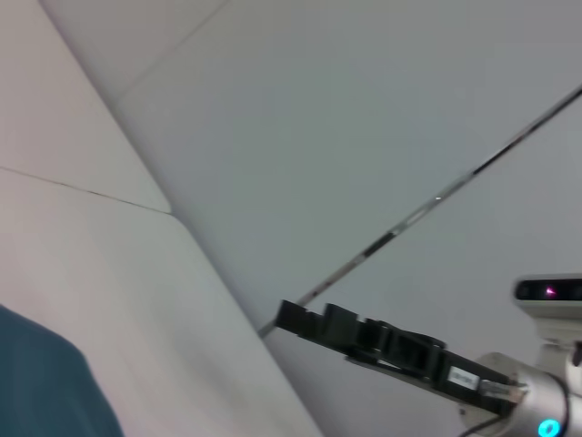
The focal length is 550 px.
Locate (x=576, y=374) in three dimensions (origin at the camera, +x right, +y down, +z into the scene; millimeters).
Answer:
(200, 105, 383)

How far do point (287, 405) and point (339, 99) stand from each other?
0.364m

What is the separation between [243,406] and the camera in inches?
19.78

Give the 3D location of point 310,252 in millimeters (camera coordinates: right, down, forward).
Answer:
(32, 38, 681)

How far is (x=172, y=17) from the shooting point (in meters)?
0.759

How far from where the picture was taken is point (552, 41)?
627 mm

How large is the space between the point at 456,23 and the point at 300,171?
0.251m

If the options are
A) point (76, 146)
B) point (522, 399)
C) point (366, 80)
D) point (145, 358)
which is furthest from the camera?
point (366, 80)

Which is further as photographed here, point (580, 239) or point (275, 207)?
point (275, 207)

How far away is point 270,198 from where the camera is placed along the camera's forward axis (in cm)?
69.9

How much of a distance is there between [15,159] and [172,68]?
34.4 centimetres

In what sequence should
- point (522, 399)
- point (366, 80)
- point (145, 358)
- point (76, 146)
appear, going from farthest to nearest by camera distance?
point (366, 80) → point (76, 146) → point (145, 358) → point (522, 399)

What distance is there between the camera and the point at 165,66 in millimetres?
757

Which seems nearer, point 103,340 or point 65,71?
point 103,340

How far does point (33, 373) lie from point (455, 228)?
0.490 metres

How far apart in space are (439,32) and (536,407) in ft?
1.489

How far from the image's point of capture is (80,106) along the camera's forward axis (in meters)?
0.670

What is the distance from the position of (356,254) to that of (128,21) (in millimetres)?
453

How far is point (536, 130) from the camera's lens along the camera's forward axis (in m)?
0.625

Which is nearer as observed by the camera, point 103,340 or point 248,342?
point 103,340

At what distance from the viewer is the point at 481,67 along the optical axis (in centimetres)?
64.4

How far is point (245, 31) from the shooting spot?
28.60 inches

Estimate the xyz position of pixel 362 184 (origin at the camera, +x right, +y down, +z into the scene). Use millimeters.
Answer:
(94, -46, 670)
